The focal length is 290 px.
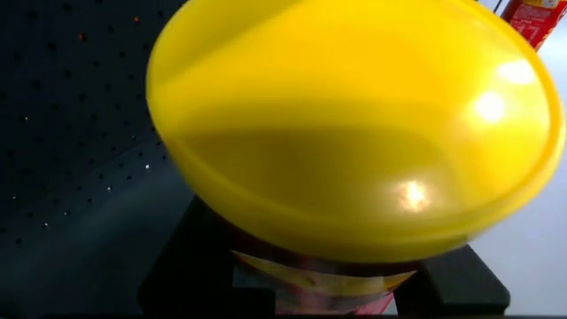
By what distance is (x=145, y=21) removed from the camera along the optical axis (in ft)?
0.97

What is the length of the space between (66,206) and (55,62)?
0.521ft

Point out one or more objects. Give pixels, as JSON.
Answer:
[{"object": "yellow lid", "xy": [355, 123]}]

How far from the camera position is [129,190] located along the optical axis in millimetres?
370

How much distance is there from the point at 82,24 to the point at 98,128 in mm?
105

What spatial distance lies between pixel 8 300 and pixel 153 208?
151 millimetres

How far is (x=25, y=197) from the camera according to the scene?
290 millimetres

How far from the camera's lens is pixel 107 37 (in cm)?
27.6

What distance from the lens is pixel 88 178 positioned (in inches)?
12.87

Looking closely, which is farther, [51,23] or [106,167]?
[106,167]

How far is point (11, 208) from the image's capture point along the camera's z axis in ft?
0.94

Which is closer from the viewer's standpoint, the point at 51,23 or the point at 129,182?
the point at 51,23

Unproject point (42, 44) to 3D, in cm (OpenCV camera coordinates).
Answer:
(-20.8, -10.3, 24.5)

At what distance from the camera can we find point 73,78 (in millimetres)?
272

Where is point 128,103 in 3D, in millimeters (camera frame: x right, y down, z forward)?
(-175, -69, 321)

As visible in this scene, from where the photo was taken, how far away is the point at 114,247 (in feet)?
1.04

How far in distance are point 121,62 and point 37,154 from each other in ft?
0.40

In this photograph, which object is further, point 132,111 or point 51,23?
point 132,111
